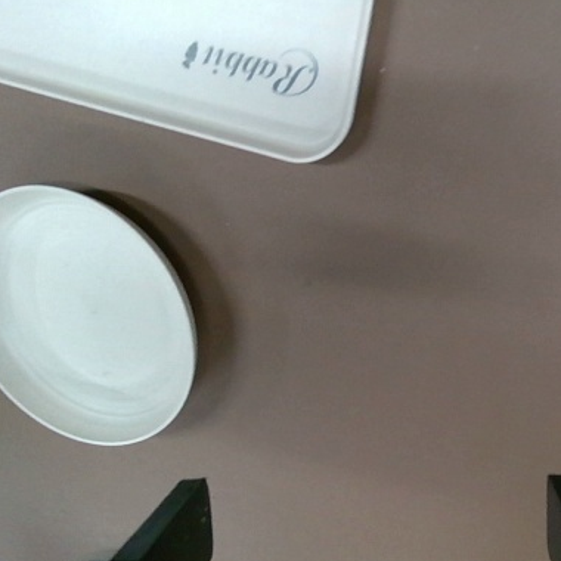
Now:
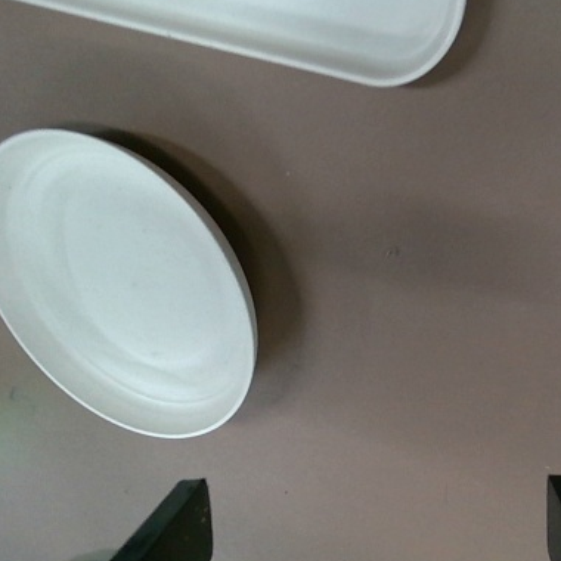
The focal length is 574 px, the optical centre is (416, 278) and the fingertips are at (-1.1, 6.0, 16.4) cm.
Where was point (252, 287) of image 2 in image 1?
[194, 311]
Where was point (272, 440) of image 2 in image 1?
[204, 447]
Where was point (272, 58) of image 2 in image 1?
[218, 140]
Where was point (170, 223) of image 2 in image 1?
[129, 260]
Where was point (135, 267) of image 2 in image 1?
[95, 298]
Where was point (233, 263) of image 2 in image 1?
[181, 291]
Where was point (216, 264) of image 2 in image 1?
[165, 293]
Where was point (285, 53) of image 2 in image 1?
[228, 137]
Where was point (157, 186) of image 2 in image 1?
[121, 230]
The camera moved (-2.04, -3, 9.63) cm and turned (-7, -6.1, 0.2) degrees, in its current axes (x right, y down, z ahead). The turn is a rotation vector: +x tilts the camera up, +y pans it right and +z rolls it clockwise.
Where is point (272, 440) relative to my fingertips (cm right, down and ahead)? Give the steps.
Same point in image 1: (204, 447)
Lens distortion: small
With the camera's turn undone = (204, 447) rotated by (7, 6.1, -0.2) degrees = (276, 370)
Shift in y = 370 − 440 = -70 px
Pixels from centre = 370 − 278 = 92 px
Depth = (focal length × move down − pixels from centre × move ahead) / shift = (574 × (-3) − 92 × 9.63) / (-70) = (-1722 − 885.96) / (-70) = -2607.96 / (-70) = 37.3 cm
Right of the camera ≈ -9.5 cm
Down from the camera ≈ 10.6 cm
From the fingertips = (right, down, depth) − fingertips = (-9.5, 10.6, 37.3) − (-1.1, 6.0, 16.4) = (-8.4, 4.6, 20.9) cm
Is that point where the fingertips would close? no
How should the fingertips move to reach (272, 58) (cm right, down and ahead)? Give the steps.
Same point in image 1: (218, 140)
Lens distortion: small, but the shift is too small to rely on once the turn is undone
Depth by eye ≈ 25.1 cm
Right of the camera = (x − centre x) × depth / focal length = (272 − 416) × 25.1 / 574 = -6.3 cm
Down from the camera = (y − centre y) × depth / focal length = (58 − 278) × 25.1 / 574 = -9.6 cm
From the fingertips = (right, down, depth) − fingertips = (-6.3, -9.6, 25.1) − (-1.1, 6.0, 16.4) = (-5.2, -15.6, 8.7) cm
Is that point where the fingertips would close? no
